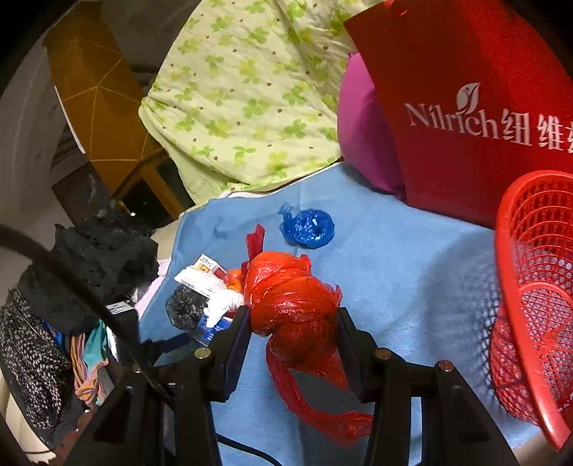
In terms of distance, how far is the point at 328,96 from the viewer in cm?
70.8

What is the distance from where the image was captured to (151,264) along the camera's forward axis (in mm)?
775

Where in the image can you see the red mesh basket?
(516, 272)

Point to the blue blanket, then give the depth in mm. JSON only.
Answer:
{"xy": [394, 258], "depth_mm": 286}

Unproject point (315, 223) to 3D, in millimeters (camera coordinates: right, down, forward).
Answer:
(43, -48, 366)

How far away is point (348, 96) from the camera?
0.413 metres

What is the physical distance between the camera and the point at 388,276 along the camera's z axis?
10.60 inches

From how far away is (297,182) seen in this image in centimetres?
72.1

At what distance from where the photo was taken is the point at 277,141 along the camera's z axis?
85.7 cm

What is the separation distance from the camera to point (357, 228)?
1.222 ft

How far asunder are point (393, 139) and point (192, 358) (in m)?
0.349

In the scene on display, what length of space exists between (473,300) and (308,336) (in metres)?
0.212

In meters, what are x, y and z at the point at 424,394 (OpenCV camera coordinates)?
(0.050, 0.053, 0.058)

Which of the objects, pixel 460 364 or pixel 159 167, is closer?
pixel 460 364

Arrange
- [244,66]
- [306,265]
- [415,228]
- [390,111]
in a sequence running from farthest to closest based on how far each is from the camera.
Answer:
1. [244,66]
2. [415,228]
3. [390,111]
4. [306,265]

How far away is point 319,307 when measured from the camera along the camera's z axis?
0.353 feet

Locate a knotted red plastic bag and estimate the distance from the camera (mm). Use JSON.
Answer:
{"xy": [292, 298], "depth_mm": 106}

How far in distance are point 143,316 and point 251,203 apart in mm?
520

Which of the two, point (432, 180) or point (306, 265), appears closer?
point (306, 265)

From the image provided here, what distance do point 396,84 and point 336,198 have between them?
0.317m
